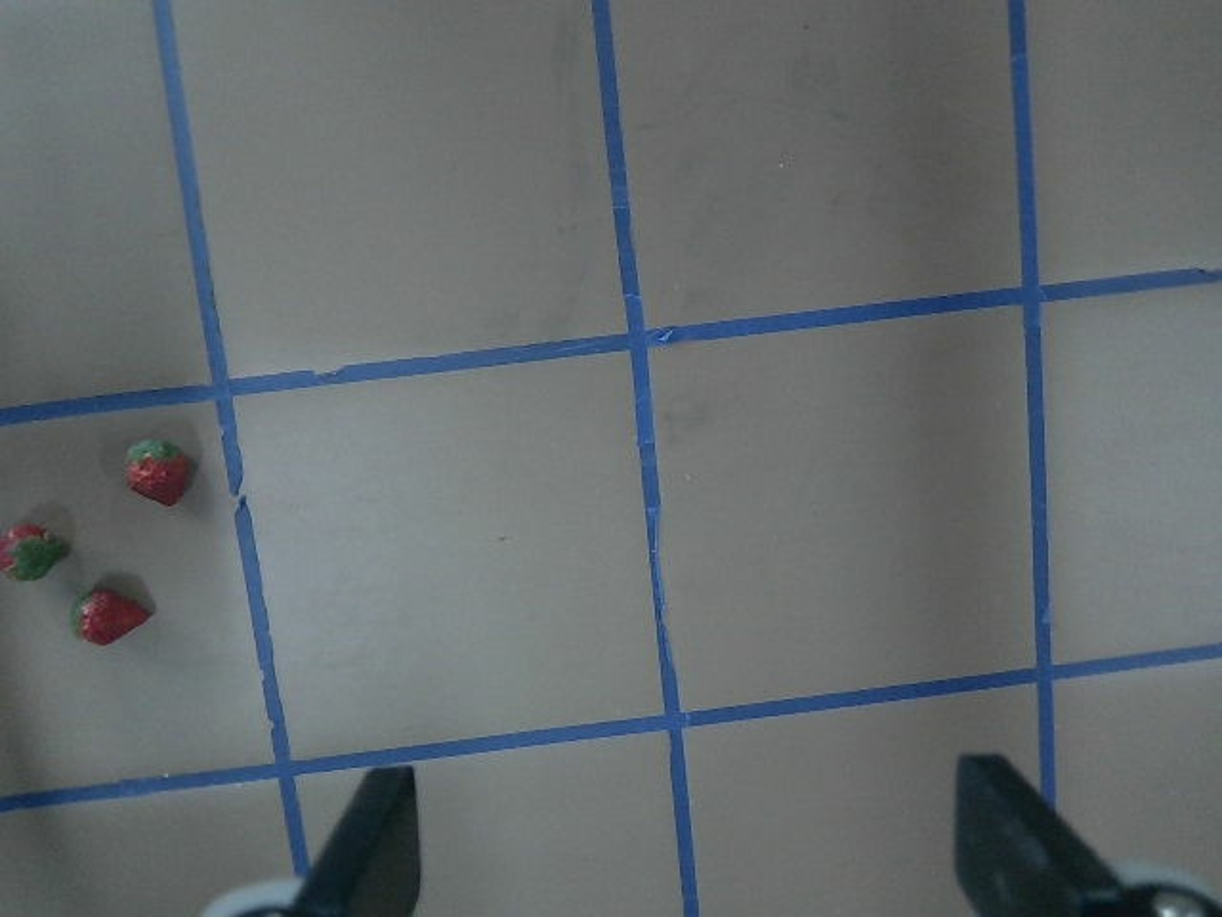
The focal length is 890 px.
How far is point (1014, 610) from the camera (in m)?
0.553
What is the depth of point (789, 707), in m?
0.558
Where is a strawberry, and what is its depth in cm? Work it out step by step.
Pixel: (104, 616)
Endpoints: (78, 604), (129, 629)
Size in the image = √((129 - 78)² + (629 - 604)²) = 57 px
True size ≈ 3.1 cm
Distance = focal length × true size / size in the image = 890 × 3.1 / 57 = 48.4 cm
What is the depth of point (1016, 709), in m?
0.564
